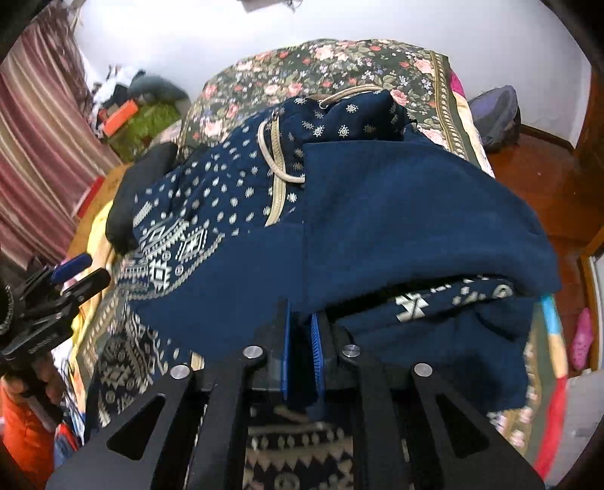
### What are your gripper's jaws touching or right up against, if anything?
They are at the edge of a navy blue garment with white patterns.

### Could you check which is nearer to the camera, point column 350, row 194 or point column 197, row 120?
Point column 350, row 194, I think.

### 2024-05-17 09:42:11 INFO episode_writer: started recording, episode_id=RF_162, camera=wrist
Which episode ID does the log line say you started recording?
RF_162

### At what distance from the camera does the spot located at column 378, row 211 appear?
It's about 5.5 inches away.

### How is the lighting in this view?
Fairly bright indoor light, with darker corners

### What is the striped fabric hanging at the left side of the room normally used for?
It is a curtain, normally used to cover a window or doorway for privacy or to block light.

